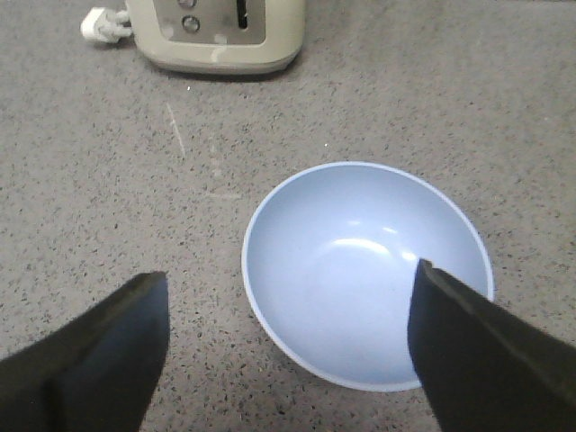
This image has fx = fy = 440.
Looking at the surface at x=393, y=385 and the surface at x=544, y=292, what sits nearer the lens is the surface at x=393, y=385.
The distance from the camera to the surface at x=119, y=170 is 33.9 cm.
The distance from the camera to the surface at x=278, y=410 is 24.8 cm.
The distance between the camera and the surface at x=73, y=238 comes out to 30.5 cm.
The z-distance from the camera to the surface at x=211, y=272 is 29.4 cm.
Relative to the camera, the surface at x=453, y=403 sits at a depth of 9.1 cm.
